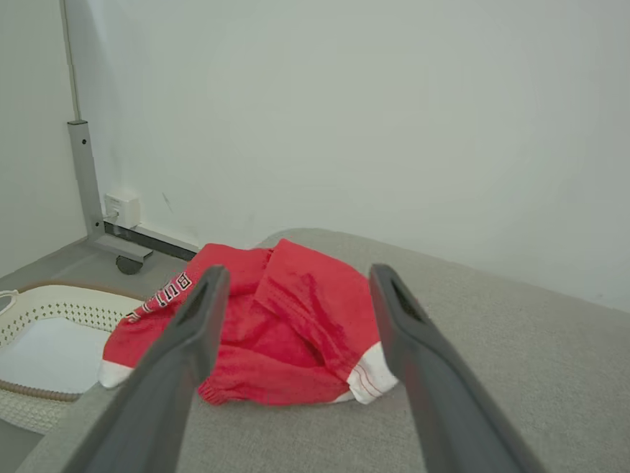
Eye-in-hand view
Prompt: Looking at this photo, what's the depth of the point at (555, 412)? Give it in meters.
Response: It's roughly 0.233m from the lens.

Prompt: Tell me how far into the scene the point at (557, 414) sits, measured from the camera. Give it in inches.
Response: It's about 9.1in away.

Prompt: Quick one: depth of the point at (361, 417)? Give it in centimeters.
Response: It's about 21.5cm away.

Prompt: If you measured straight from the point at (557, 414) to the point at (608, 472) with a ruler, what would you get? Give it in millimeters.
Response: Close to 37mm.

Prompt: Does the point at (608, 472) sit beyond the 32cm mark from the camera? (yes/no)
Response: No.

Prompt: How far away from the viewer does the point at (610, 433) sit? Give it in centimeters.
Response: 22.3cm or so.

